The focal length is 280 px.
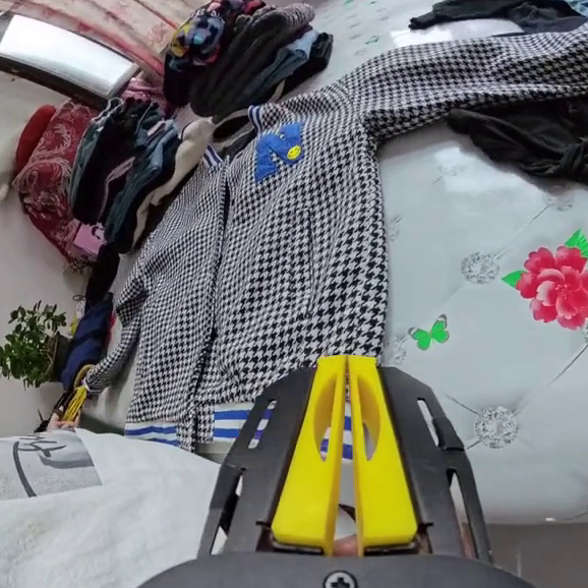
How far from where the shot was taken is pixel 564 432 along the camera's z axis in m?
0.134

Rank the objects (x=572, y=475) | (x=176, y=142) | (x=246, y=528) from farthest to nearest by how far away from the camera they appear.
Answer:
1. (x=176, y=142)
2. (x=572, y=475)
3. (x=246, y=528)

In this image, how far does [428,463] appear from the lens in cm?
6.0

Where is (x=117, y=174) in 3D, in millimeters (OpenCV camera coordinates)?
(-502, -365, 725)

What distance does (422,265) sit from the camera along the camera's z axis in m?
0.275

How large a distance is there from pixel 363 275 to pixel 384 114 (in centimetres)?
22.8

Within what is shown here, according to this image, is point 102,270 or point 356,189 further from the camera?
point 102,270

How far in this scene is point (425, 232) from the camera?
286 millimetres

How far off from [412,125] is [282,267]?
0.256 meters

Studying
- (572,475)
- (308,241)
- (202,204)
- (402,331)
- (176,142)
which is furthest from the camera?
(176,142)

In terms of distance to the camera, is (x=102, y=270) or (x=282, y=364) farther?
(x=102, y=270)

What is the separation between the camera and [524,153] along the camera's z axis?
0.769 feet

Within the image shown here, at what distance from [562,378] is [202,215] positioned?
0.615 metres

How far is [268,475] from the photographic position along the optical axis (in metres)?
0.063

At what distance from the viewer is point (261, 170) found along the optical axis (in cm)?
46.7

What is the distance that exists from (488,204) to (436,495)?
0.971ft

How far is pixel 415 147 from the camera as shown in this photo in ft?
1.097

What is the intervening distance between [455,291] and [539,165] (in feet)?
0.583

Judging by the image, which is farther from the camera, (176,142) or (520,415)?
(176,142)

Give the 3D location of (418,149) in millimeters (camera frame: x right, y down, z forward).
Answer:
(151, -194, 330)

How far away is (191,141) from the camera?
823mm

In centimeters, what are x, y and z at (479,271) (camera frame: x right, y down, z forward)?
(17.0, -2.9, 23.4)

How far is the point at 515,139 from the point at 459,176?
82 mm
